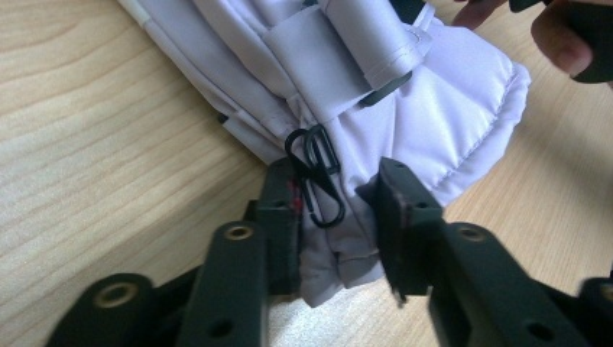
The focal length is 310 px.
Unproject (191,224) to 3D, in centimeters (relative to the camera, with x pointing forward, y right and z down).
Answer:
(10.0, -3.6, 1.7)

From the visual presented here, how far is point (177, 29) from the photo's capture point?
0.318ft

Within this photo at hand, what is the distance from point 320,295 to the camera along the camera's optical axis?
0.092 metres

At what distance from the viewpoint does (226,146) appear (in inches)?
4.38

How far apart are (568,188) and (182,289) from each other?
0.821ft

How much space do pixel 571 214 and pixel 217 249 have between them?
23.3cm

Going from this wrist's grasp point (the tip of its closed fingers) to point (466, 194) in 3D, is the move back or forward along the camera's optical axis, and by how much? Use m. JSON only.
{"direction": "forward", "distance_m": 0.050}

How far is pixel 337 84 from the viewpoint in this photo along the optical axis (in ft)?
0.278

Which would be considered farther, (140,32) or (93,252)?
(140,32)

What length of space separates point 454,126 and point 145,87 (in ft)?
0.365

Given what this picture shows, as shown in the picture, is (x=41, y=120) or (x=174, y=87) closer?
(x=41, y=120)

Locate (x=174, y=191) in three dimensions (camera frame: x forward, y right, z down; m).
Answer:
(0.101, -0.042, 0.006)

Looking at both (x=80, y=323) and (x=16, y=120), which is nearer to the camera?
(x=80, y=323)

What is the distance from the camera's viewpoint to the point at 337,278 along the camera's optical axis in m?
0.094

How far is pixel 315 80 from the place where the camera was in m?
0.085

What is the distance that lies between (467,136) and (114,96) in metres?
0.124

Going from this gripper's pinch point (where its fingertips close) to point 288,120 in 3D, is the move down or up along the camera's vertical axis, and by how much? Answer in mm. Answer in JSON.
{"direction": "up", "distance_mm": 23}

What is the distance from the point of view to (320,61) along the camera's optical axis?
84 millimetres

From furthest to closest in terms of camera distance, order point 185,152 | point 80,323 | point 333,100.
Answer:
point 185,152 > point 333,100 > point 80,323

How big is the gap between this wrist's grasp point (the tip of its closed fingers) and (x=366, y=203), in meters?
0.020

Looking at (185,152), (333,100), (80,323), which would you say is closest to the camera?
(80,323)

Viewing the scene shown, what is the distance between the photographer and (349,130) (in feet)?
0.305

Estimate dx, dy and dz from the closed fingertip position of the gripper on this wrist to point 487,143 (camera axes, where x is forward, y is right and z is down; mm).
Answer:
(2, 57, -17)

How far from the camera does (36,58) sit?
0.321ft

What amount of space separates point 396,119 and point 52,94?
111 mm

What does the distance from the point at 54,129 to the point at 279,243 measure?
0.078 metres

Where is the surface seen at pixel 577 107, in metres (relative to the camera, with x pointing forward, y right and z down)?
(0.256, 0.225, -0.054)
